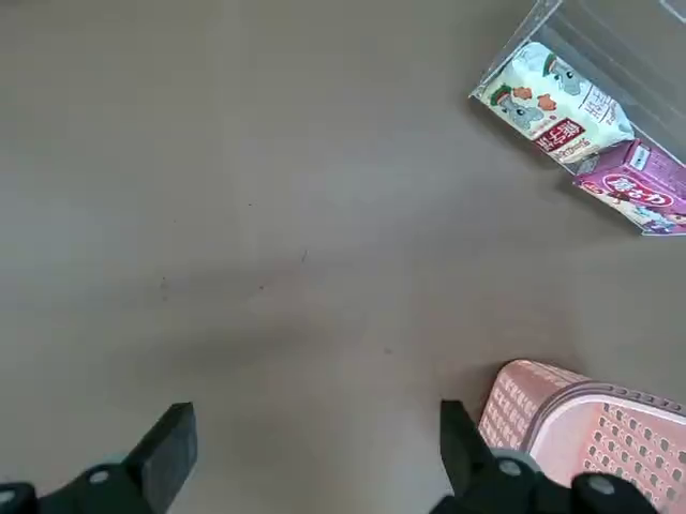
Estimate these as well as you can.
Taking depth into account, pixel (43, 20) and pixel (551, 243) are 735 millimeters apart.
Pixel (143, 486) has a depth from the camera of 105 millimeters.
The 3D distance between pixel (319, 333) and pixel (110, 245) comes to 309 millimeters.
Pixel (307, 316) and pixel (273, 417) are 154 millimeters apart.
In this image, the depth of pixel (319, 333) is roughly 579 millimeters.
